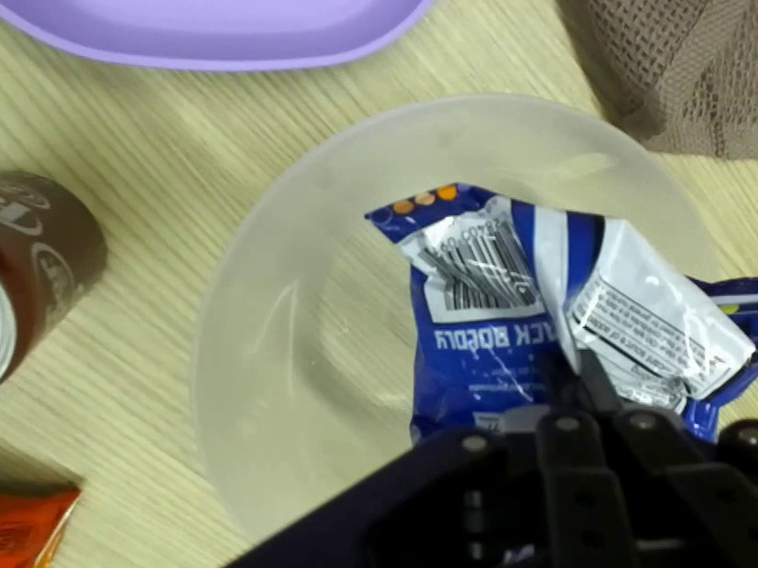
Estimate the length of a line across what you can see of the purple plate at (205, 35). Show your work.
Actual size ≈ 12.6 cm
Edge pixels: (30, 35), (400, 35)
Apparent size = 400 - 30 = 370 px
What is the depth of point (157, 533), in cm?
32.2
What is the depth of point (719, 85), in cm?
32.2
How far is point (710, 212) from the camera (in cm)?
34.6
